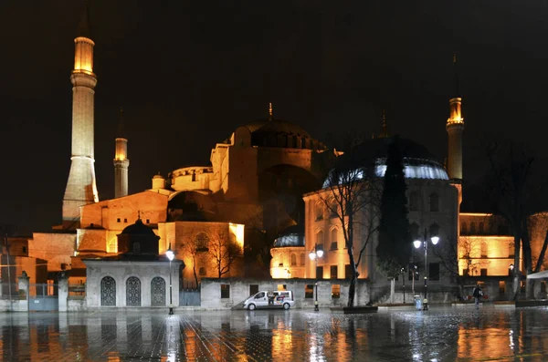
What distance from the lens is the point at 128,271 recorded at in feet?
106

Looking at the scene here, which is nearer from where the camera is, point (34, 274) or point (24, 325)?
point (24, 325)

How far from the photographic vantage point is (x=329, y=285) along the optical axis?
36438 mm

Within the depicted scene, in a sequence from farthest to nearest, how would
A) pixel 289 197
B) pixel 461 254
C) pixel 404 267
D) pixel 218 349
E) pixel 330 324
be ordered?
pixel 289 197 → pixel 461 254 → pixel 404 267 → pixel 330 324 → pixel 218 349

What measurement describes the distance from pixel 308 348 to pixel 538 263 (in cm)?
2977

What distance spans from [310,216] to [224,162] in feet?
93.7

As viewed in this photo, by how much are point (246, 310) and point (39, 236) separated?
38.6 meters

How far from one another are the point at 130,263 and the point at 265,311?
7.56m

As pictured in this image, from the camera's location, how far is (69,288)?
106 feet

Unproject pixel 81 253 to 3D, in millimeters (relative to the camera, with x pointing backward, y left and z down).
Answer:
(-62906, 19798, 7524)

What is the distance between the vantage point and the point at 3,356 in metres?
13.7

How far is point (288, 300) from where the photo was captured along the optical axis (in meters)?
33.3

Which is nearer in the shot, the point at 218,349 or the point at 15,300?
the point at 218,349

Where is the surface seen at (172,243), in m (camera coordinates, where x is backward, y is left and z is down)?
(-60.81, 10.14, 6.27)

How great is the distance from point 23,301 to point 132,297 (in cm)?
575

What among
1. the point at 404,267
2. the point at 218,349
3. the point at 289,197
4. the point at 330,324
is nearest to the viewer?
the point at 218,349

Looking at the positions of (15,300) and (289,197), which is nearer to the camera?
(15,300)

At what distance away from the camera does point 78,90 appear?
6594cm

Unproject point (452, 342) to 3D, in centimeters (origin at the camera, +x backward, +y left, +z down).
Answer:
(-1499, -438, 397)

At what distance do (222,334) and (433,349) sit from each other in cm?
691

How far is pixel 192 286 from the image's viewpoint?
59438mm

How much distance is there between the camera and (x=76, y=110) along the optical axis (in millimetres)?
66188

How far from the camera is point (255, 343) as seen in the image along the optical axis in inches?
616
